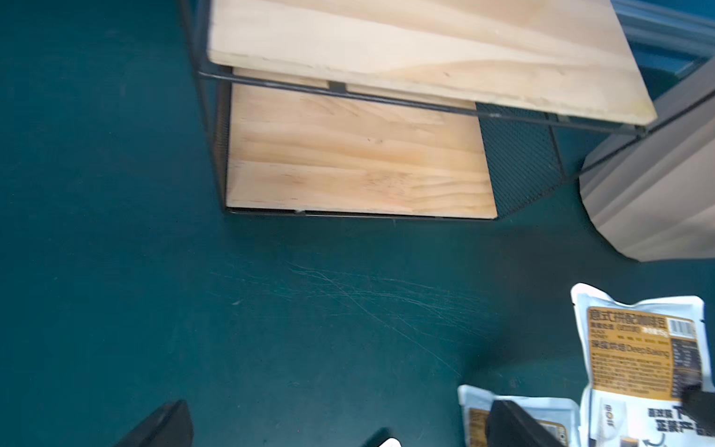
Can you tell how far the shelf near column 381, row 19 is from the camera? I need it in centimeters.
Answer:
17.0 centimetres
Quick one: depth of the spot at column 84, row 441? I need it in centimeters.
Answer:
21.5 centimetres
Distance from the spot at column 84, row 441 to the shelf near column 381, row 19? I need it in centimeters.
Answer:
32.5 centimetres
Could you estimate how far the spot at column 540, row 209 is from the camera? I need it in centimeters.
Answer:
38.0 centimetres
The spot at column 455, row 397 — depth? I need it in centimeters.
Answer:
29.5 centimetres
Estimate the distance between the camera and the spot at column 51, row 14. I need it in centimeters.
Answer:
28.5 centimetres
